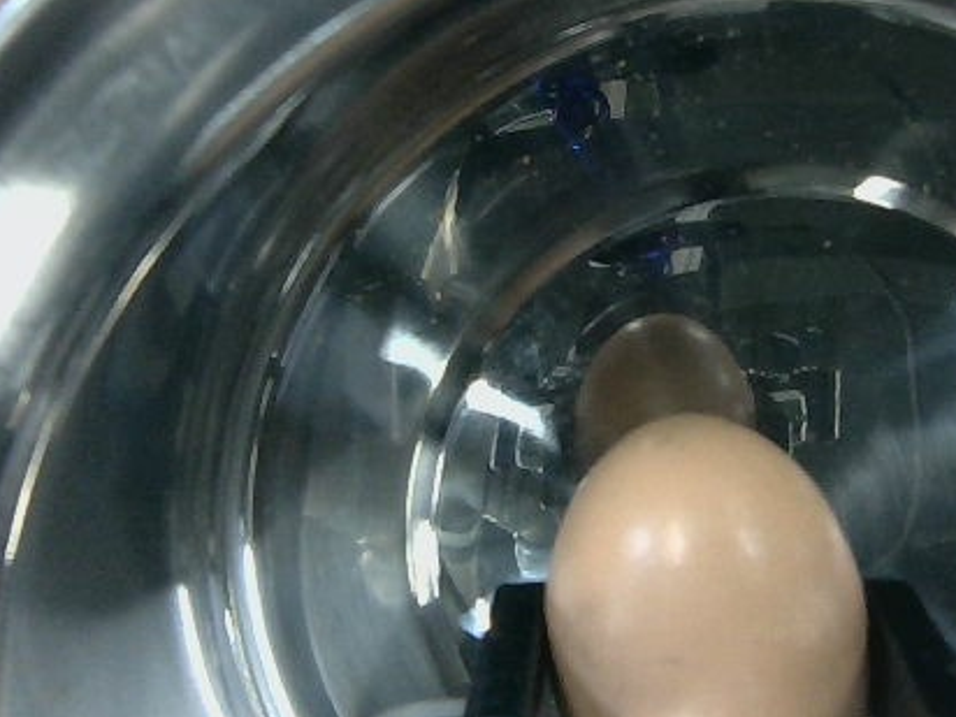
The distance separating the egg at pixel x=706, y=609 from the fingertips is 30 millimetres.
